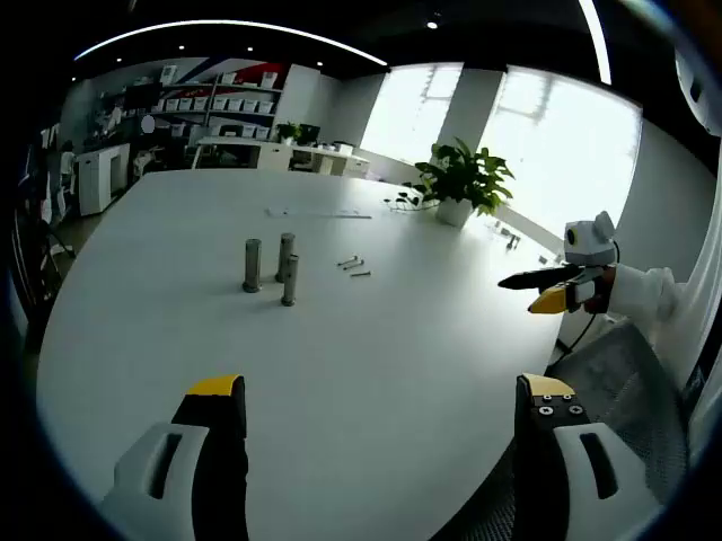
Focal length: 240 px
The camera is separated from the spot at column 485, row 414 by 0.21 m.
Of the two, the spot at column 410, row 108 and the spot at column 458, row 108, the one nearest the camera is the spot at column 458, row 108.
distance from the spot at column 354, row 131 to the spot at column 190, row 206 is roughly 4.45 m
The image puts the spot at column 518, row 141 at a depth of 1.89 m.
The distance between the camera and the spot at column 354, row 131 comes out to 4.00 m.
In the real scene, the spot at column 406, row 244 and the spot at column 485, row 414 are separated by 0.43 m, point to point.
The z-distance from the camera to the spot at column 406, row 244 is 0.57 m.
